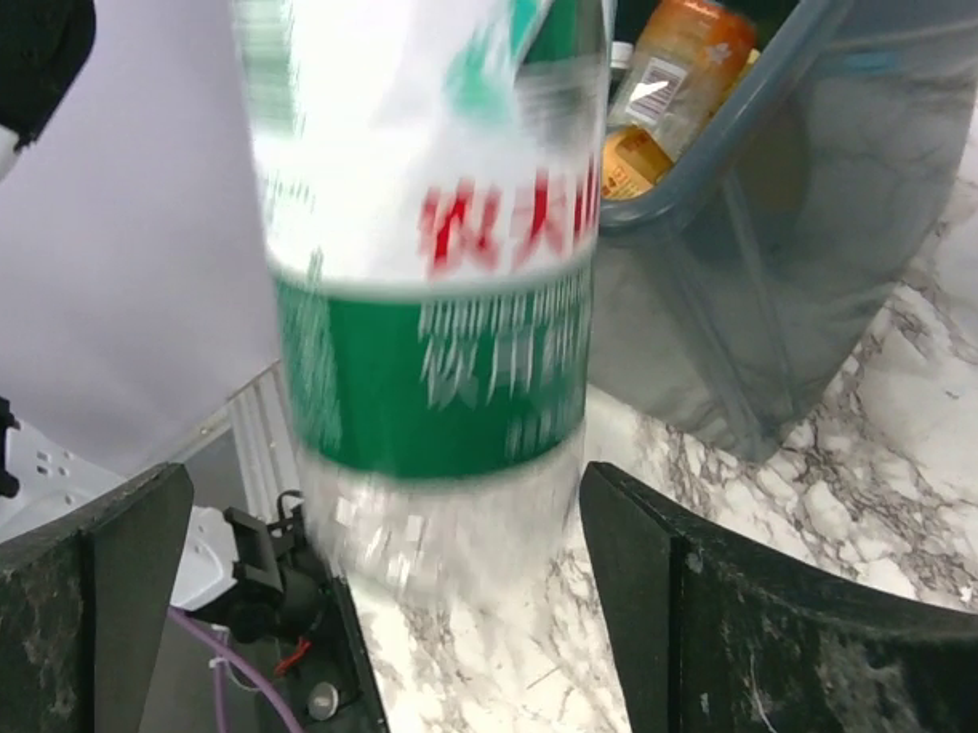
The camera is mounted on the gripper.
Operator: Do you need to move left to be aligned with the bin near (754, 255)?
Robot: no
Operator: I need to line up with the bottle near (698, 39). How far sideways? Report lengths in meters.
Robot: right: 0.180 m
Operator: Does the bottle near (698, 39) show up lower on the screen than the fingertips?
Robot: no
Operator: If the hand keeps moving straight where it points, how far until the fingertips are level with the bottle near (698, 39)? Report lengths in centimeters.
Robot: 33.6 cm
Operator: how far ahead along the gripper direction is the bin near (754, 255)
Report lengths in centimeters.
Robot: 14.0 cm
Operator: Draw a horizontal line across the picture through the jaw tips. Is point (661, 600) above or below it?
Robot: below
